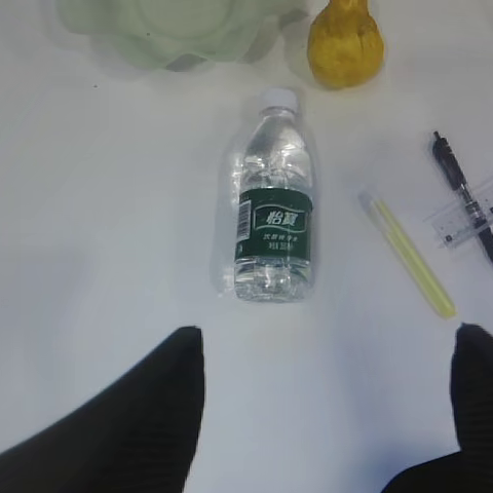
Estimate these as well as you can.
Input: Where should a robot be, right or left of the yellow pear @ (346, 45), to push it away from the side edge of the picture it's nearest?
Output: right
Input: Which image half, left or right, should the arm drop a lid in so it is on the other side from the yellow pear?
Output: left
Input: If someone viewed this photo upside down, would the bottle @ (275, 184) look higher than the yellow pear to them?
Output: yes
